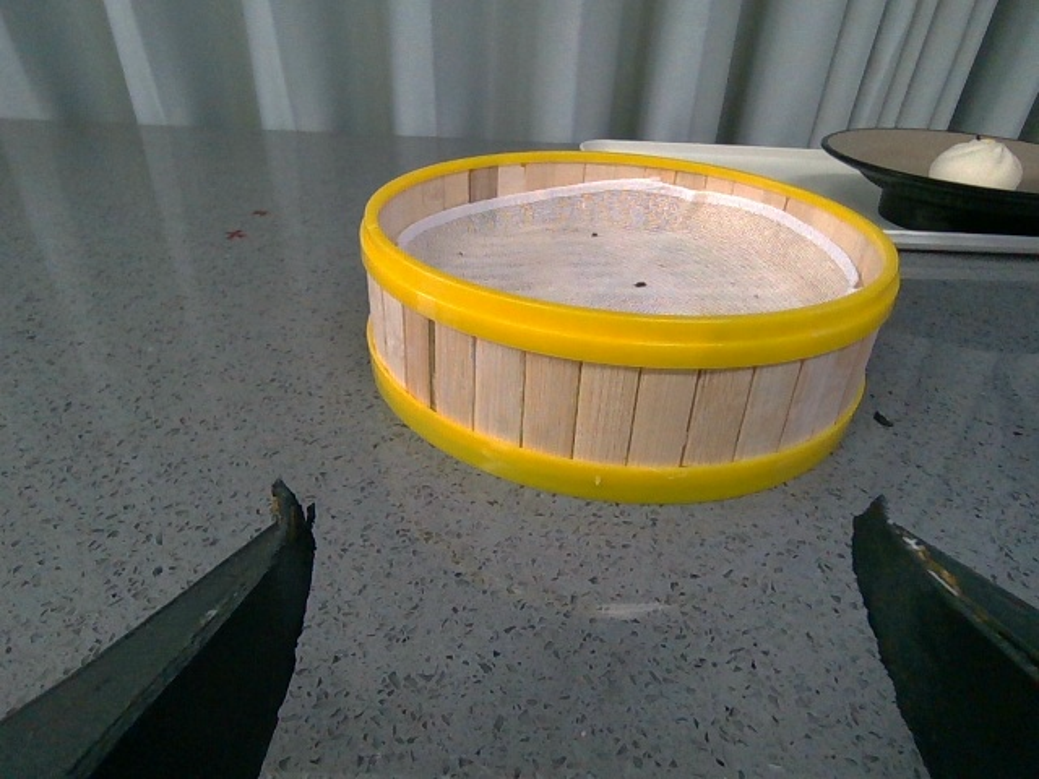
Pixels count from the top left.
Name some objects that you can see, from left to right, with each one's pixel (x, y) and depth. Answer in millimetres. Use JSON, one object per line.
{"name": "yellow wooden round basket", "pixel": [586, 325], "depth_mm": 188}
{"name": "white bun", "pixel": [984, 163], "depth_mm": 435}

